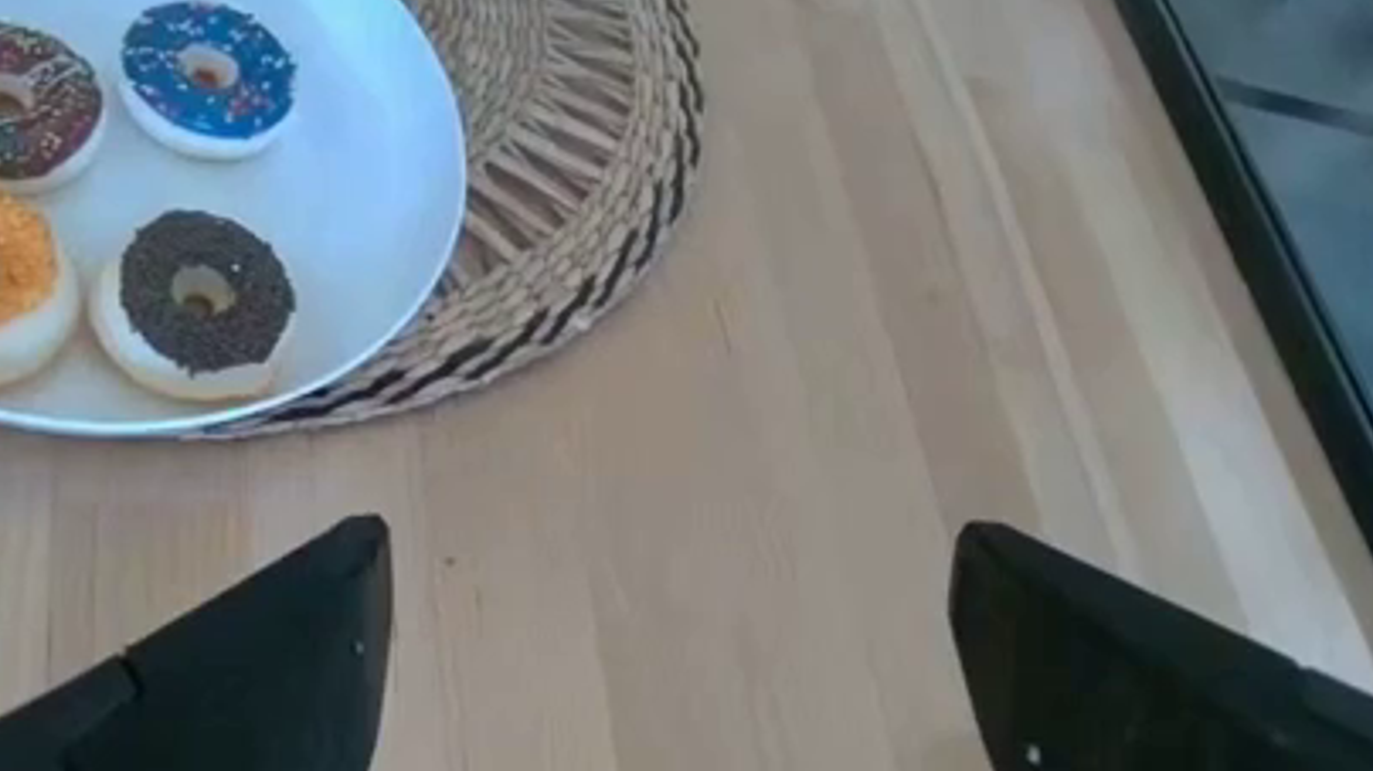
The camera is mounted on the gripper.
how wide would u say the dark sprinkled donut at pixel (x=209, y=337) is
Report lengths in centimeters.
4.6
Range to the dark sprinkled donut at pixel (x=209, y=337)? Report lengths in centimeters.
27.2
